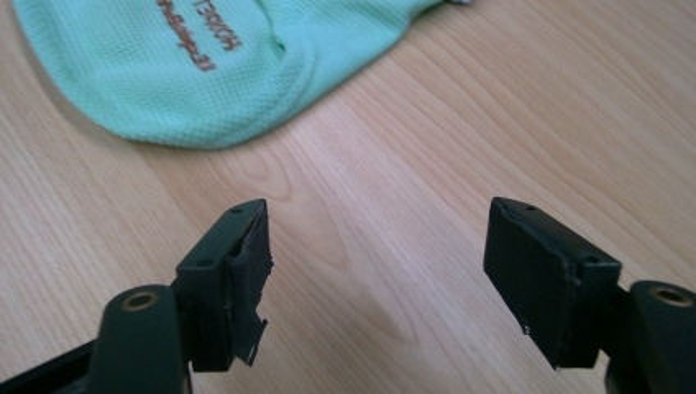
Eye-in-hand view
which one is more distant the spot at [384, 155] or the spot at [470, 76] The spot at [470, 76].
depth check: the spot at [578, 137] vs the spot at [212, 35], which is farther The spot at [578, 137].
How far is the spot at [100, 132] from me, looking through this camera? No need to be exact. 150 mm.
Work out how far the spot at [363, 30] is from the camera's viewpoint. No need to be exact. 190 mm.
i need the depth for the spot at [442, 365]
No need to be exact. 134 mm.
